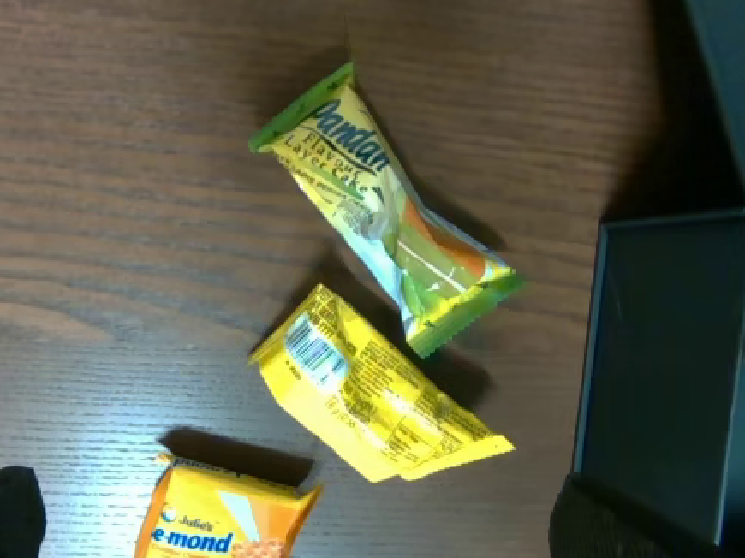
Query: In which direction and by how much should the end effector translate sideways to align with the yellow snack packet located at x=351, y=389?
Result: For the yellow snack packet located at x=351, y=389: 2.4 cm right.
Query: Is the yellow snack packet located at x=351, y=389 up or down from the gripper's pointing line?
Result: For pointing at the yellow snack packet located at x=351, y=389, the required vertical shift in the gripper frame is down.
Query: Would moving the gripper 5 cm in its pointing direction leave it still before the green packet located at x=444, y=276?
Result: Yep
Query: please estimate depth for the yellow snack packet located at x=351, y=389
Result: It's 23.0 cm away.
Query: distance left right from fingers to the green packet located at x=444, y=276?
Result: Roughly 6.1 cm right for the green packet located at x=444, y=276.
